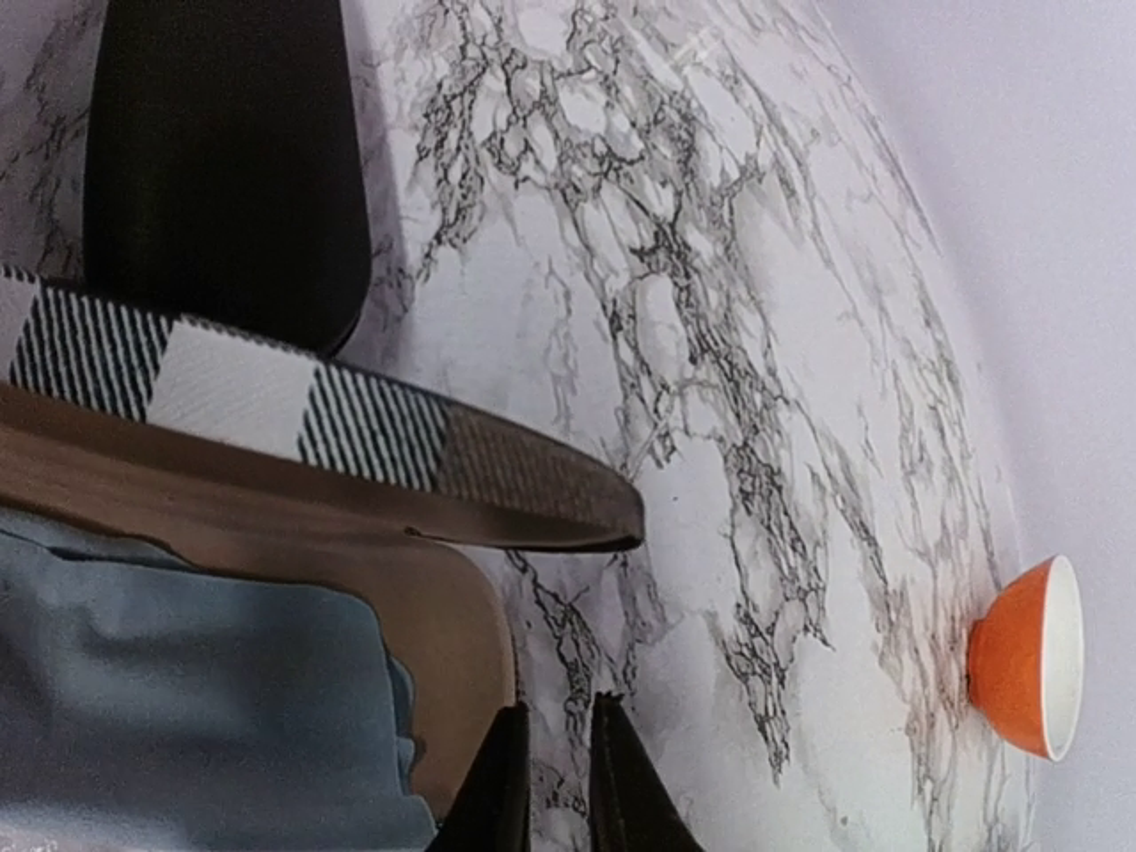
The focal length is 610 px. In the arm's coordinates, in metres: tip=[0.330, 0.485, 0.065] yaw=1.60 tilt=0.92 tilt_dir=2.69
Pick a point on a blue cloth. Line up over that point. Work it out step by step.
Blue cloth: pixel (187, 710)
Going straight down, the gripper lands at: (480, 709)
Gap right in the image ≈ -0.060 m
Gap up in the image ≈ -0.002 m
Image right, in the arm's axes = (cos(yaw), sin(yaw)) = (cos(1.60), sin(1.60)) = (-0.029, 1.000)
Image up, in the arm's axes = (-sin(yaw), cos(yaw)) = (-1.000, -0.029)
Move = gap right * image right + gap up * image up = -0.060 * (-0.029, 1.000) + (-0.002) * (-1.000, -0.029) = (0.004, -0.060) m
Target = tip + move = (0.330, 0.485) + (0.004, -0.060) = (0.334, 0.425) m
Distance to move = sqrt(0.004^2 + (-0.060)^2) = 0.060 m
Already lined up (within 0.02 m)? 0.060 >= 0.02, so no
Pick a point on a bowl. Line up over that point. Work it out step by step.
Bowl: pixel (1026, 646)
Going straight down, the gripper lands at: (480, 709)
Gap right in the image ≈ 0.276 m
Gap up in the image ≈ -0.017 m (measured in the arm's xy plane; from this camera angle, the point appears above the landing spot)
Image right, in the arm's axes = (cos(yaw), sin(yaw)) = (cos(1.60), sin(1.60)) = (-0.029, 1.000)
Image up, in the arm's axes = (-sin(yaw), cos(yaw)) = (-1.000, -0.029)
Move = gap right * image right + gap up * image up = 0.276 * (-0.029, 1.000) + (-0.017) * (-1.000, -0.029) = (0.009, 0.276) m
Target = tip + move = (0.330, 0.485) + (0.009, 0.276) = (0.339, 0.761) m
Distance to move = sqrt(0.009^2 + 0.276^2) = 0.276 m
Already lined up (within 0.02 m)? 0.276 >= 0.02, so no
